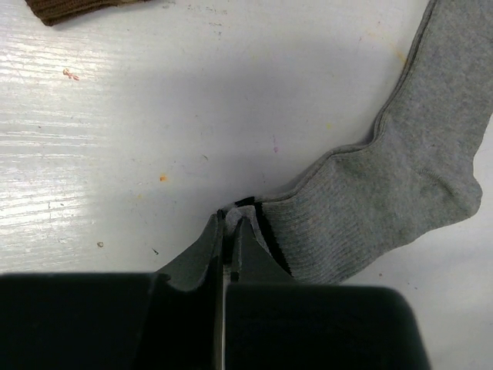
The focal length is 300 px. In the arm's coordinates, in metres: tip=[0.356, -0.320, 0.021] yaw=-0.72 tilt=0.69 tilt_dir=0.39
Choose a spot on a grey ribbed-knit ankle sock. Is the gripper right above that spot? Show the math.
Grey ribbed-knit ankle sock: at (367, 200)
Spot straight below the gripper: (227, 215)
Offset right in the picture ~ 0.083 m
Offset up in the picture ~ 0.002 m
Picture right, in the arm's axes = (cos(yaw), sin(yaw)) = (cos(-0.72), sin(-0.72)) = (0.752, -0.659)
Picture up, in the arm's axes = (-sin(yaw), cos(yaw)) = (0.659, 0.752)
Move = offset right * picture right + offset up * picture up = 0.083 * (0.752, -0.659) + 0.002 * (0.659, 0.752) = (0.064, -0.053) m
New position = tip + move = (0.356, -0.320) + (0.064, -0.053) = (0.420, -0.373) m
Distance to move = sqrt(0.064**2 + (-0.053)**2) = 0.083 m
Lined up (within 0.02 m)? 0.083 >= 0.02, so no
